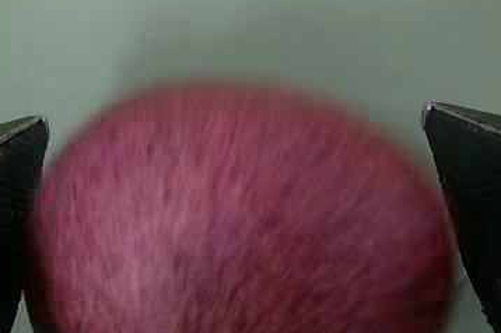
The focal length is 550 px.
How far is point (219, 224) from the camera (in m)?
0.072
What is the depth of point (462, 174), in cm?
8.7
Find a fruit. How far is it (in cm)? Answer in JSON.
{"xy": [240, 253], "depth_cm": 7.1}
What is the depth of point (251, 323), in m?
0.069
